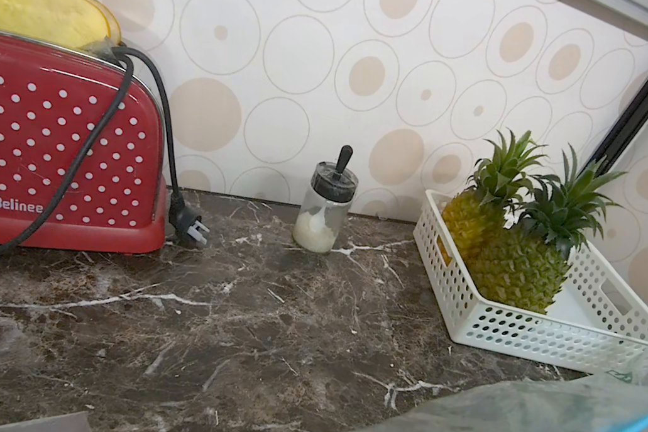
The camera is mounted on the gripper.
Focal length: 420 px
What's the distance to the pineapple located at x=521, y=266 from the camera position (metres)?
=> roughly 0.54 m
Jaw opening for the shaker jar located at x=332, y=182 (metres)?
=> roughly 0.06 m
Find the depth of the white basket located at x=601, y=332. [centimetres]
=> roughly 55 cm
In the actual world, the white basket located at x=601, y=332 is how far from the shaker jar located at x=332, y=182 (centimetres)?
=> roughly 39 cm
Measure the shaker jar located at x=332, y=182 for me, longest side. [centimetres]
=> roughly 15 cm
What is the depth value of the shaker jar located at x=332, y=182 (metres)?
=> roughly 0.56 m
